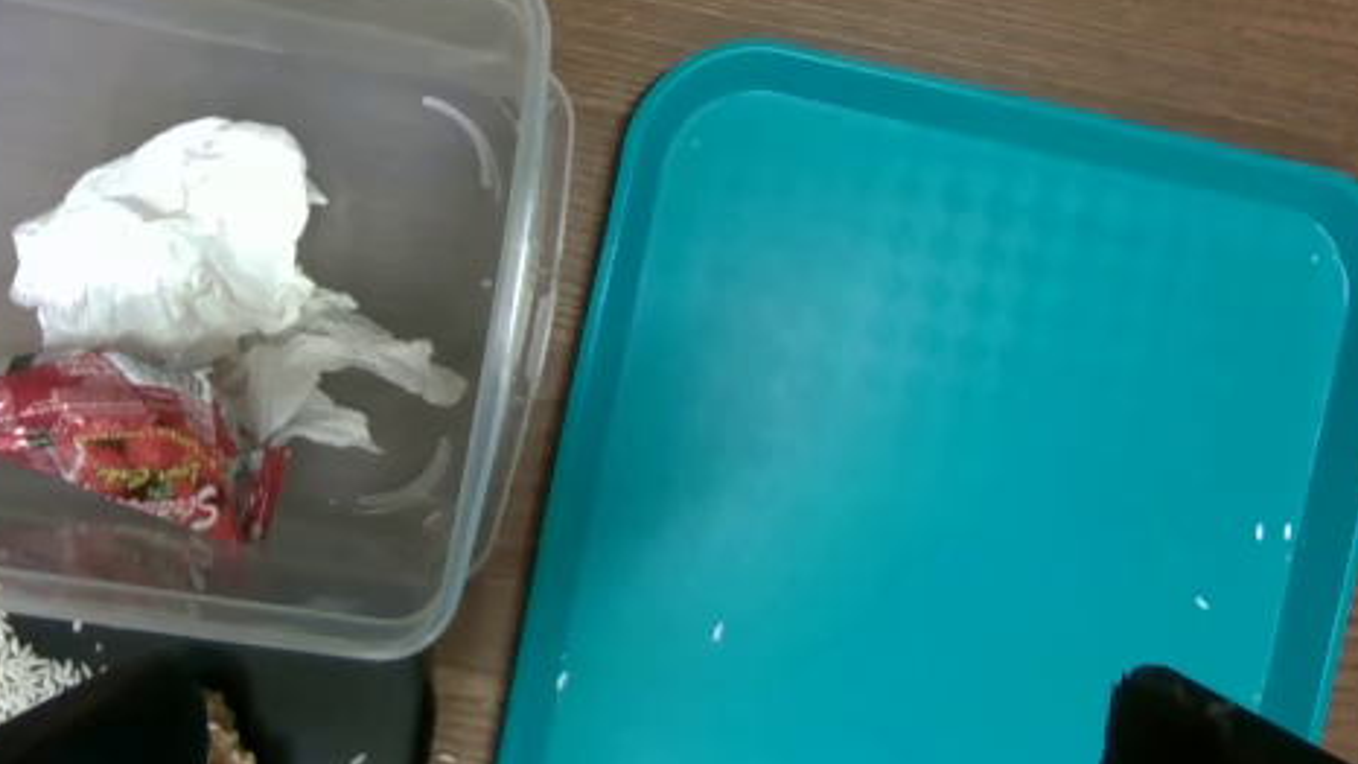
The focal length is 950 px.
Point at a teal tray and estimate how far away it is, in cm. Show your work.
Position in the image: (995, 360)
Opposite edges: (560, 450), (1344, 617)
Size in pixels = √((1344 − 560)² + (617 − 450)²) = 802 px
True size ≈ 30.5 cm
Depth = focal length × true size / size in pixels = 950 × 30.5 / 802 = 36.1 cm
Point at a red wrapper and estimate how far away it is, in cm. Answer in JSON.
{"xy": [109, 421], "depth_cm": 28.6}
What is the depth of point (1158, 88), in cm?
36.1
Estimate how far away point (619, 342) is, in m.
0.345
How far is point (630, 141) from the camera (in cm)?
33.4
